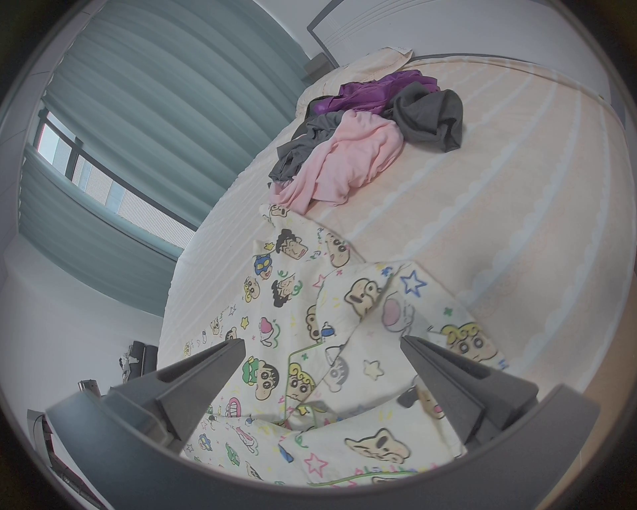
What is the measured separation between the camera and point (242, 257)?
1.356ft

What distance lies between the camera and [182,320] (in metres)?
0.54

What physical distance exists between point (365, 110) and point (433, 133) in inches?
6.52

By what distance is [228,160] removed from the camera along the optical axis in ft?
4.08

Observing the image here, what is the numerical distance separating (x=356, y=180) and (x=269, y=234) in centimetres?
22.7

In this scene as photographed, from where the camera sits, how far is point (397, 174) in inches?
9.44

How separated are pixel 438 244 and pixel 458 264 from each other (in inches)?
1.23

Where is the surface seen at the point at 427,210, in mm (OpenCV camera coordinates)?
(134, -54, 188)

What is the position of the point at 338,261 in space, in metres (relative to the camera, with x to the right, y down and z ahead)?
(0.025, 0.008, 0.211)

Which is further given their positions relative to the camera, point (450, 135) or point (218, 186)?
point (218, 186)

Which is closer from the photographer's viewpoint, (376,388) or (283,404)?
(376,388)

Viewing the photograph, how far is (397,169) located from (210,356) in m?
0.31

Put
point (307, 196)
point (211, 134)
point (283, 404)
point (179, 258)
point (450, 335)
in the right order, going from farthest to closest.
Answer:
point (179, 258) → point (211, 134) → point (307, 196) → point (283, 404) → point (450, 335)

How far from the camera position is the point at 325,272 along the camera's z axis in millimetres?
235

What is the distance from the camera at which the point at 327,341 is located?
185 millimetres

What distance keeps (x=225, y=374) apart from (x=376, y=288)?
14.5cm

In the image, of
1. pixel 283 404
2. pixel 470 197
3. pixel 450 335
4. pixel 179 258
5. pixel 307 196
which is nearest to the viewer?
pixel 450 335

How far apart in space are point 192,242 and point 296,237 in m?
1.19

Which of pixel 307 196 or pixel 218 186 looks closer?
pixel 307 196

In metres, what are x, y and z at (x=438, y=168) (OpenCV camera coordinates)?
(0.171, -0.122, 0.199)

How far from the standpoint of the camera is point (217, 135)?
1089mm

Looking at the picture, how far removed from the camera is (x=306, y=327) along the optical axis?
20.9 cm

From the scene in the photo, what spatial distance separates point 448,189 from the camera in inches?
7.05
